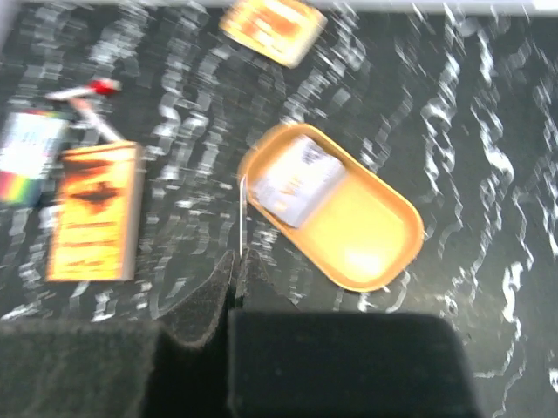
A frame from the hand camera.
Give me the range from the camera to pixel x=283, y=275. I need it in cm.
41 centimeters
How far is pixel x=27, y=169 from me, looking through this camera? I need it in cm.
52 centimeters
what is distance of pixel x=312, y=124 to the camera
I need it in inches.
18 inches
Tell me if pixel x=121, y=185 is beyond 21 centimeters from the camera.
yes
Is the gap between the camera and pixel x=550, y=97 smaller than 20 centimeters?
no
